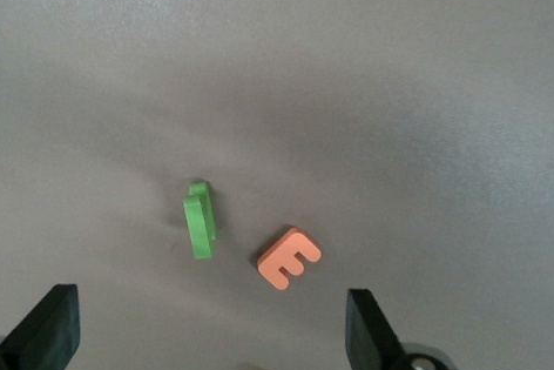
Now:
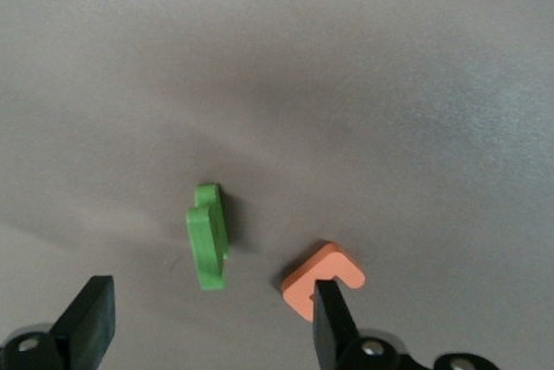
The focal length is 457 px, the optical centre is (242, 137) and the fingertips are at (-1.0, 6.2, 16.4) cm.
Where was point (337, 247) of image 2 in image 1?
[300, 230]
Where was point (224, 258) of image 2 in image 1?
[212, 239]
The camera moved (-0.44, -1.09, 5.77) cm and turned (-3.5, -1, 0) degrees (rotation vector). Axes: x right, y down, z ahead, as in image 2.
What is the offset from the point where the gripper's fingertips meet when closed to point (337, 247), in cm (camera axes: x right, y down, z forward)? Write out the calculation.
Match in image 1: (300, 230)
Lens distortion: small
Without the rotation = (300, 230) rotated by (3.5, 1, 0) degrees = (307, 201)
Disparity in y = 201 - 247 = -46 px
Pixels from centre = 201 - 137 = 64 px
Depth = (focal length × move down - pixels from centre × move ahead) / disparity = (457 × (-1.09) - 64 × 5.77) / (-46) = (-498.13 - 369.28) / (-46) = -867.41 / (-46) = 18.9 cm
Right of the camera = (x - centre x) × depth / focal length = (337 - 242) × 18.9 / 457 = 3.9 cm
Down from the camera = (y - centre y) × depth / focal length = (247 - 137) × 18.9 / 457 = 4.5 cm
Offset = (right, down, depth) - fingertips = (3.9, 4.5, 18.9) - (-1.0, 6.2, 16.4) = (4.9, -1.7, 2.5) cm
Is that point where the fingertips would close? no
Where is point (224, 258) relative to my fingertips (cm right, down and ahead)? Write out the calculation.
Match in image 1: (212, 239)
Lens distortion: small
Without the rotation = (212, 239) rotated by (3.5, 1, 0) degrees = (220, 210)
Disparity in y = 210 - 258 = -48 px
Pixels from centre = 210 - 137 = 73 px
Depth = (focal length × move down - pixels from centre × move ahead) / disparity = (457 × (-1.09) - 73 × 5.77) / (-48) = (-498.13 - 421.21) / (-48) = -919.34 / (-48) = 19.2 cm
Right of the camera = (x - centre x) × depth / focal length = (224 - 242) × 19.2 / 457 = -0.8 cm
Down from the camera = (y - centre y) × depth / focal length = (258 - 137) × 19.2 / 457 = 5.1 cm
Offset = (right, down, depth) - fingertips = (-0.8, 5.1, 19.2) - (-1.0, 6.2, 16.4) = (0.2, -1.1, 2.8) cm
Is that point where the fingertips would close? no
